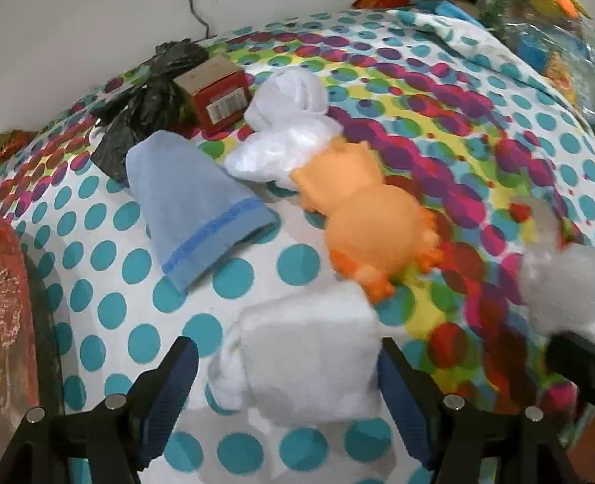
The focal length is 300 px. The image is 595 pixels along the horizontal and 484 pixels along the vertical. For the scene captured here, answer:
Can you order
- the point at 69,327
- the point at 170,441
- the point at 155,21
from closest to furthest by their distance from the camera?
the point at 170,441
the point at 69,327
the point at 155,21

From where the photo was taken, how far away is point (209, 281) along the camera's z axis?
0.166 meters

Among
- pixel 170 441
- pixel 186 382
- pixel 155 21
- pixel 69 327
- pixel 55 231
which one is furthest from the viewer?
pixel 155 21

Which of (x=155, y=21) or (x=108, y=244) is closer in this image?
(x=108, y=244)

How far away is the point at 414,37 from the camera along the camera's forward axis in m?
0.274

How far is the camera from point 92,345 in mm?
152

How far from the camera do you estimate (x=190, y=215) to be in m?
0.158

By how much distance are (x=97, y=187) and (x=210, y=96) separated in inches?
4.81

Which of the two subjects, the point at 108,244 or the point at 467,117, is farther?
the point at 467,117

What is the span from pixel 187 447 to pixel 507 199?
0.833 ft

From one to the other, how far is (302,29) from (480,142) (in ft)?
0.797

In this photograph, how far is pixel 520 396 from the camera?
0.396ft

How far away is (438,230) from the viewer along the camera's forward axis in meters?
0.170

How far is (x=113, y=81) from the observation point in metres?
0.286

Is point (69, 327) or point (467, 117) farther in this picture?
point (467, 117)

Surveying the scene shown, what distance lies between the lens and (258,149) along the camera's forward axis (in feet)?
0.528

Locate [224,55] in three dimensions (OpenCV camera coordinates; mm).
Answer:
(-77, -208, 278)

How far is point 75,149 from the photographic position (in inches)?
9.32

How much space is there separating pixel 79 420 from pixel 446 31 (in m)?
0.412

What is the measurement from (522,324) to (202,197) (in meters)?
0.205

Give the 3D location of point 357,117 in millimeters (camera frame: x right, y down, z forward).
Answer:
(47, -97, 217)

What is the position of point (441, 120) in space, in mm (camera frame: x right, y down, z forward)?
(118, -100, 212)
